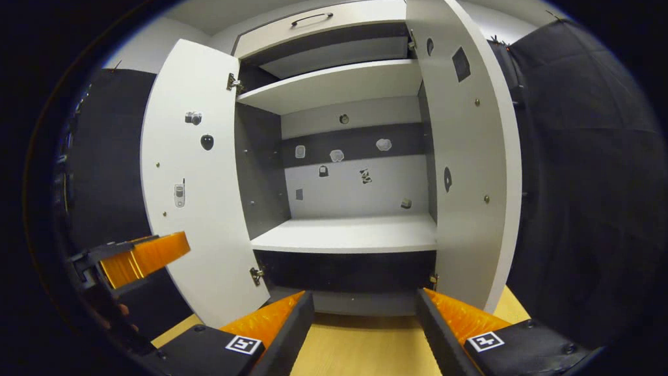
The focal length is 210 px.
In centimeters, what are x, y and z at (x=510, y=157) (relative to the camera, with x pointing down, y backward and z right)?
(-2.8, -10.7, 12.5)

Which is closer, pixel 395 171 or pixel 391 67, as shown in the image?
pixel 391 67

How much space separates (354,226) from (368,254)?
0.205 m

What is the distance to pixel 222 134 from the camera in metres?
0.460

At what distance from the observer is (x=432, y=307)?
0.102m

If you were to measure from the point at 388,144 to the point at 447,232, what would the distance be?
1.363ft

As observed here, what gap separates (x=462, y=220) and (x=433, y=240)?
20.7 centimetres

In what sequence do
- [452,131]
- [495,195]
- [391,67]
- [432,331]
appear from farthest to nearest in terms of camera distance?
[391,67], [452,131], [495,195], [432,331]

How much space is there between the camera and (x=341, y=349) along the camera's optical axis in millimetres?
394

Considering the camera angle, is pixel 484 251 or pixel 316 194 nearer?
pixel 484 251

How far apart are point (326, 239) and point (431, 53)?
19.47 inches

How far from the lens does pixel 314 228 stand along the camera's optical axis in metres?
0.608

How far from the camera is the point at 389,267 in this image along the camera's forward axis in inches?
25.76

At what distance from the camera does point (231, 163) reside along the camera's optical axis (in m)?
0.495

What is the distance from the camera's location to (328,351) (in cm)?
38.7

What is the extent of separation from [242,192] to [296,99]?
347mm

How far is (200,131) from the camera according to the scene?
400 mm

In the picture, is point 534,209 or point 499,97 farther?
point 534,209

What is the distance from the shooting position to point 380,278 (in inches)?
23.63

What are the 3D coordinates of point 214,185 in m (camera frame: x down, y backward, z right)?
(-0.011, -0.438, -0.288)

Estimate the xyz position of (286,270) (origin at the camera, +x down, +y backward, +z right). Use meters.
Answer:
(0.331, -0.684, -0.180)

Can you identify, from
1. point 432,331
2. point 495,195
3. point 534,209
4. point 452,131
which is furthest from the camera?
point 534,209

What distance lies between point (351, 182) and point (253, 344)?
637mm
